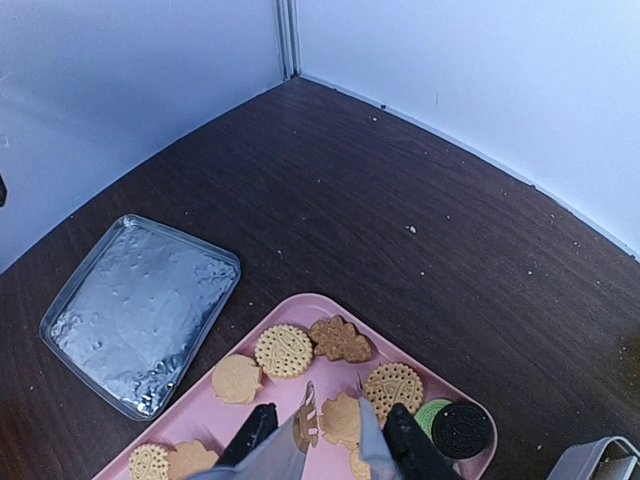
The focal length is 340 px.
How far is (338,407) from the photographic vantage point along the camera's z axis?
233 mm

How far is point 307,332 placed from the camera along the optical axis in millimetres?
282

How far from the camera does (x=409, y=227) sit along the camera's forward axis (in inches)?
14.08

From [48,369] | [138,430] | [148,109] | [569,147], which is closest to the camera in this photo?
[138,430]

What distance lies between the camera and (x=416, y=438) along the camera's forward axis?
0.07 metres

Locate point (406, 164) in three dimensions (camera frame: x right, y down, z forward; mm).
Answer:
(105, -94, 421)

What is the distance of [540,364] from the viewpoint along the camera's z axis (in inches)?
10.02

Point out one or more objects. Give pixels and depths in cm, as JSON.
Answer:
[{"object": "tan flower cookie", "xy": [340, 418], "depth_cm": 22.8}]

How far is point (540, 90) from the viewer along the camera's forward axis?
0.34 metres

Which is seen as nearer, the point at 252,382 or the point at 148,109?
the point at 252,382

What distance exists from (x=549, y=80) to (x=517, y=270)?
0.24 m

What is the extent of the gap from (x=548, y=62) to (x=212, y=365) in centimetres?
48.4

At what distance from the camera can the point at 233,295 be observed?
0.31m

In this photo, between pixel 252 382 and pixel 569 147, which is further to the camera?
pixel 569 147

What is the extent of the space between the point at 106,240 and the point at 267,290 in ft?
0.71

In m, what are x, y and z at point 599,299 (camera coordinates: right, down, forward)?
(0.306, 0.069, 0.288)

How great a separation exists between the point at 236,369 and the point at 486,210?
31.9 centimetres

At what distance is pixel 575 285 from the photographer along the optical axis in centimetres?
30.1
